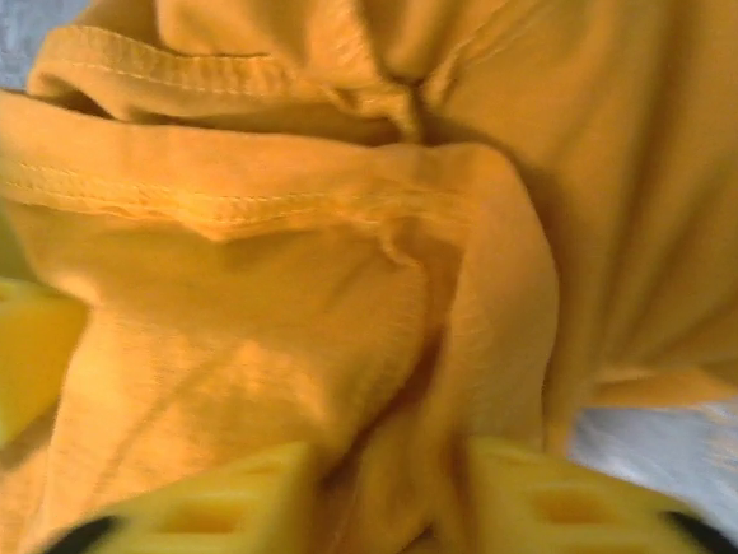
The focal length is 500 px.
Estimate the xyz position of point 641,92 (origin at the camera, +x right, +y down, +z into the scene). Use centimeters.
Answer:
(4.6, -3.1, 8.1)

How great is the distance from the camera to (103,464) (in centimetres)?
10.1

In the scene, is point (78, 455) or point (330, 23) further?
point (78, 455)

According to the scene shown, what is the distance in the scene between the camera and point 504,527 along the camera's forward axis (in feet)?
0.198

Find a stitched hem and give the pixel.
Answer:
[205,196]

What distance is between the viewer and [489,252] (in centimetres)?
8.4

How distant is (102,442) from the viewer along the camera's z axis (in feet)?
0.333

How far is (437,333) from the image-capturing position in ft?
0.296

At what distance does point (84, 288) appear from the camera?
105 millimetres

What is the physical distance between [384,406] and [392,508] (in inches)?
0.67

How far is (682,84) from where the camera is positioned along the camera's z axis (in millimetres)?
82

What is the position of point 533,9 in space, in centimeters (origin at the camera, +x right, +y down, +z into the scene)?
(2.6, -4.2, 7.7)

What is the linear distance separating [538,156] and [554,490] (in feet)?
0.183

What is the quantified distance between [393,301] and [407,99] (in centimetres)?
3.6

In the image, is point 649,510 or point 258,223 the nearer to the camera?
point 649,510

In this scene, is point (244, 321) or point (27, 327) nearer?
point (244, 321)

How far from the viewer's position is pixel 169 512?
67mm

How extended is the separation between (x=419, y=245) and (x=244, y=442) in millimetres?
47
